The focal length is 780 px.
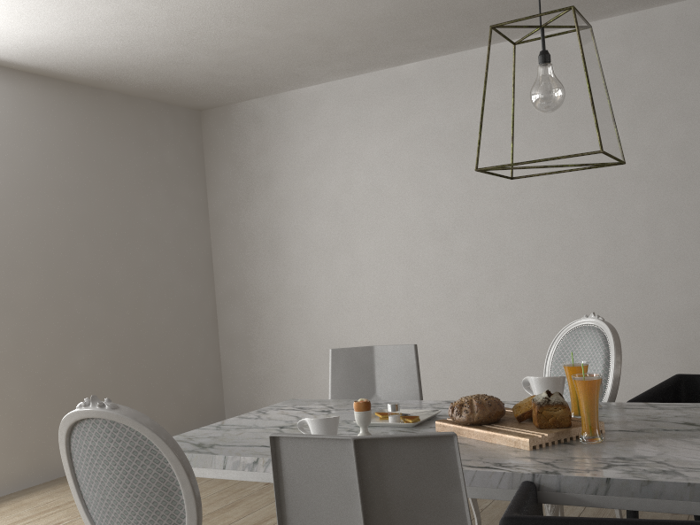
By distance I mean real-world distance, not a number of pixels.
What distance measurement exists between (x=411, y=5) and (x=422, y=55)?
37.0 inches

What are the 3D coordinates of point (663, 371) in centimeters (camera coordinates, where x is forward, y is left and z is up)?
(445, -175, -61)

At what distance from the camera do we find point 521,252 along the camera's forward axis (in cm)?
482

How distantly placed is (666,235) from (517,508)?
11.1ft

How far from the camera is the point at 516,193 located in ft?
15.8

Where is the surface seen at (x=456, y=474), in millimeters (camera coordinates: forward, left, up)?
(1408, -191, -381)

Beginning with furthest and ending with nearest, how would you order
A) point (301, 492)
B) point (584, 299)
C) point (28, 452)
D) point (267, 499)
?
1. point (584, 299)
2. point (28, 452)
3. point (267, 499)
4. point (301, 492)

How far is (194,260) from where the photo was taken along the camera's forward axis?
5735 millimetres

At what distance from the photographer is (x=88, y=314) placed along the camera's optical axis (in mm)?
4788

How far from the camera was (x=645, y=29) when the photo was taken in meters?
4.47

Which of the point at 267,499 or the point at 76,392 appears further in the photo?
the point at 76,392

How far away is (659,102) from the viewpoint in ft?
14.6

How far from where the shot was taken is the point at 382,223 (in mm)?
5251

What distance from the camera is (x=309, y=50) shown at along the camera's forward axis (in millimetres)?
4652

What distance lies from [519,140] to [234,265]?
89.6 inches

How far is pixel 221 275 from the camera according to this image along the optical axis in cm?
589

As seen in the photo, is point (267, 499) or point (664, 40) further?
point (664, 40)

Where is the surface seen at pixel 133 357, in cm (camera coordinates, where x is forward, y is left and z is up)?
(510, 143, -62)

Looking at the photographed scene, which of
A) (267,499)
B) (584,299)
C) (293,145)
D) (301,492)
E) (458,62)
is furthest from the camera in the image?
(293,145)

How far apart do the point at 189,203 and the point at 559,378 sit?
12.9 ft

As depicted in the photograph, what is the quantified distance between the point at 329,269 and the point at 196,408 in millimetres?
1410

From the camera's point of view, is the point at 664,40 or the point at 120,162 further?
the point at 120,162

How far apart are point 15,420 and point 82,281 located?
0.94m
